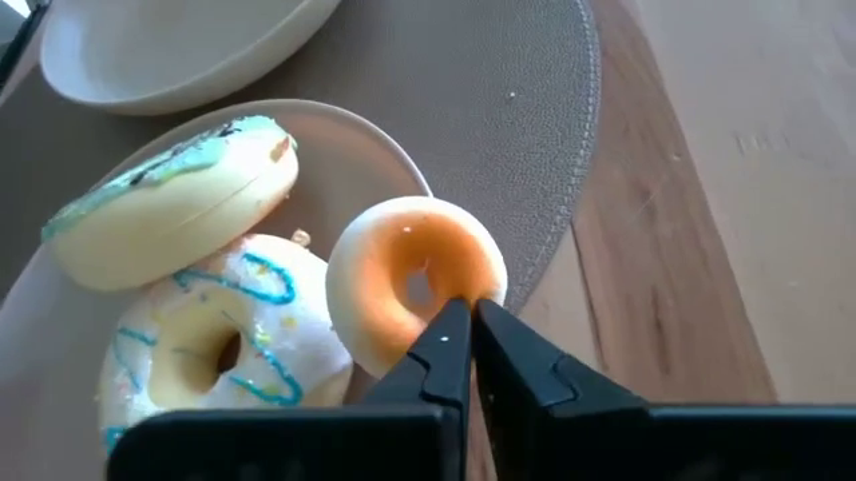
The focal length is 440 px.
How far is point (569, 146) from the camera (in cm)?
16.7
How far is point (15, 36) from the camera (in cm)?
33.7
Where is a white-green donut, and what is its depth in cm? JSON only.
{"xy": [175, 201], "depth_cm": 12.6}
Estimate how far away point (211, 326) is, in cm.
13.9
